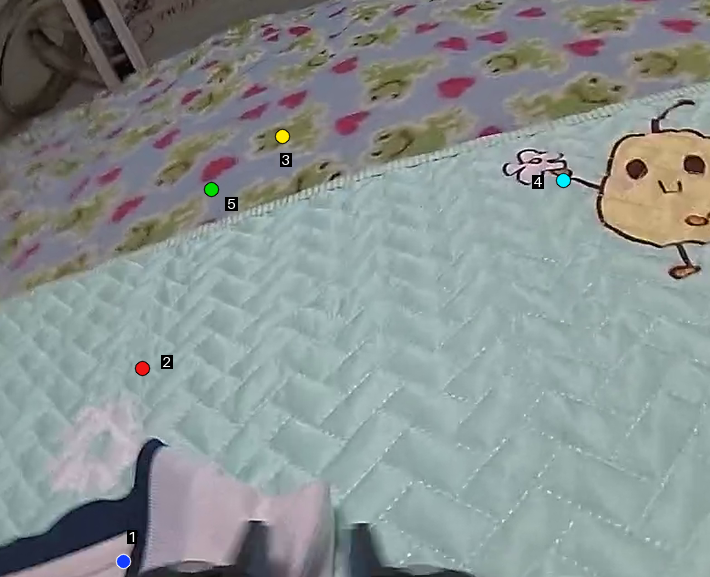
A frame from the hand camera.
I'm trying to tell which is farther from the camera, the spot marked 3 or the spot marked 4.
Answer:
the spot marked 3
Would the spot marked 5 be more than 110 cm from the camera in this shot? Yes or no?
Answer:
no
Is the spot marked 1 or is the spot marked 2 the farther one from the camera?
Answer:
the spot marked 2
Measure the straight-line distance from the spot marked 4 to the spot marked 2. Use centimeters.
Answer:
~20.8 cm
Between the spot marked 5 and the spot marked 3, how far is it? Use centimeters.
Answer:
~7.1 cm
